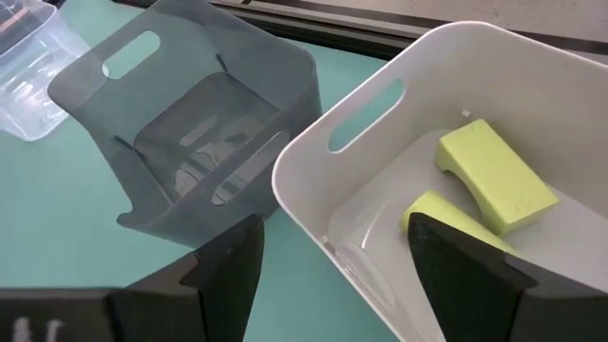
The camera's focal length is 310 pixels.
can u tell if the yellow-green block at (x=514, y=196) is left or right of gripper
right
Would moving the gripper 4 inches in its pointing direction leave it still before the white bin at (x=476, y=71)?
nope
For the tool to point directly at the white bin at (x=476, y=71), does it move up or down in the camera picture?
up
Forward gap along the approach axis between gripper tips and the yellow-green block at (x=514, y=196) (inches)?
1.7 inches
